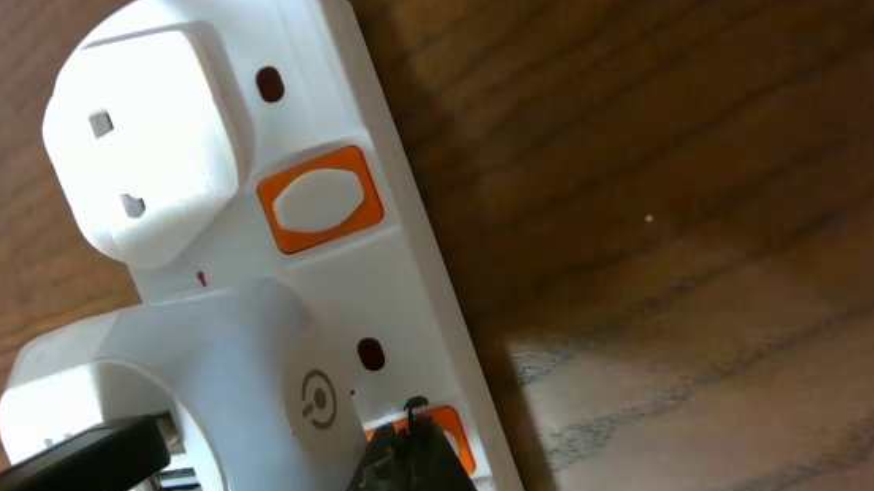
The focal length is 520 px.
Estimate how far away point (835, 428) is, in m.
0.095
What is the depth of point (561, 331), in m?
0.110
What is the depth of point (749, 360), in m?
0.098
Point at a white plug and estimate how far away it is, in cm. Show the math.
Pixel: (140, 138)
Edge pixels: (104, 41), (180, 250)
Apparent size = √((180 − 104)² + (250 − 41)²) = 222 px
Actual size ≈ 4.4 cm
Depth = focal length × actual size ÷ apparent size = 520 × 4.4 ÷ 222 = 10.3 cm
